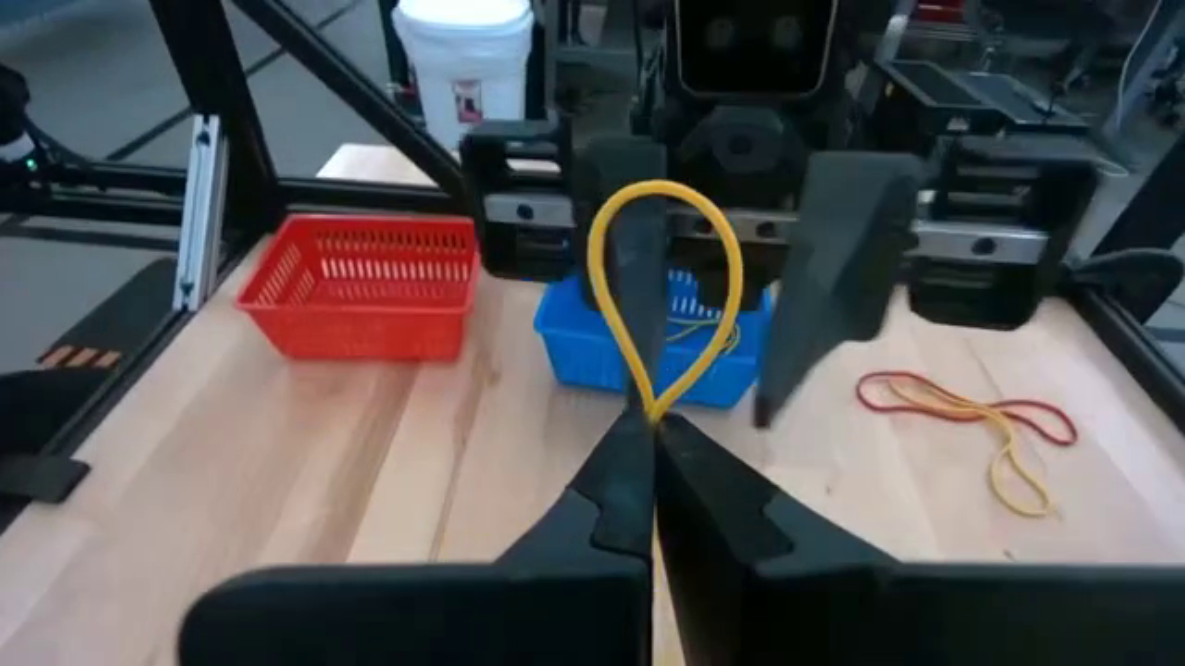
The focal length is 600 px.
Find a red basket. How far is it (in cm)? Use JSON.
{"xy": [360, 287], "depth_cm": 48.1}
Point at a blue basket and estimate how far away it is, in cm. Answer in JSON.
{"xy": [726, 380], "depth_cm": 38.2}
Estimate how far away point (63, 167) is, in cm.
54.9
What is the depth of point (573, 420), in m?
0.398
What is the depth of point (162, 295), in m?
0.484
